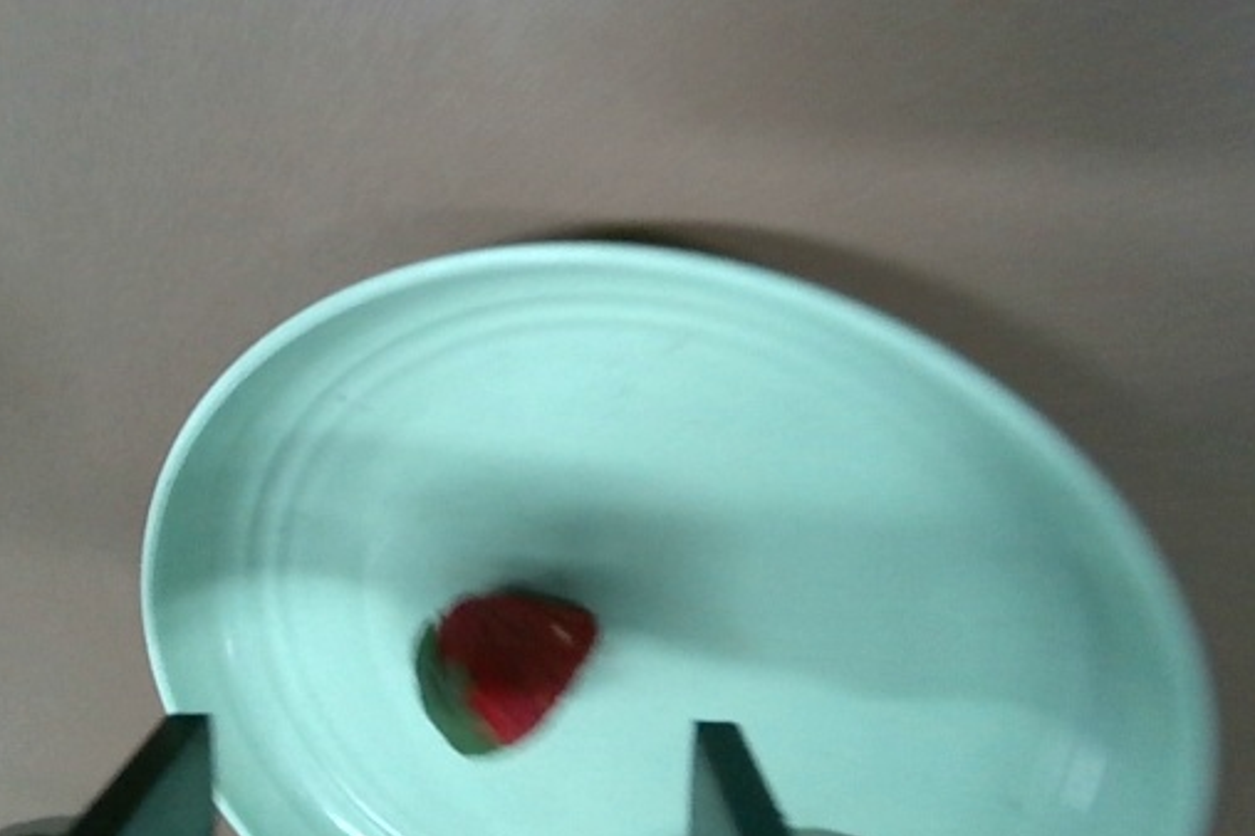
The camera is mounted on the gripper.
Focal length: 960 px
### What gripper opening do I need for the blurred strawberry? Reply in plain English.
3.5 cm or so.

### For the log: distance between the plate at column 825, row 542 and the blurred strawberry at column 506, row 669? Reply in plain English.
The distance is about 6.5 cm.

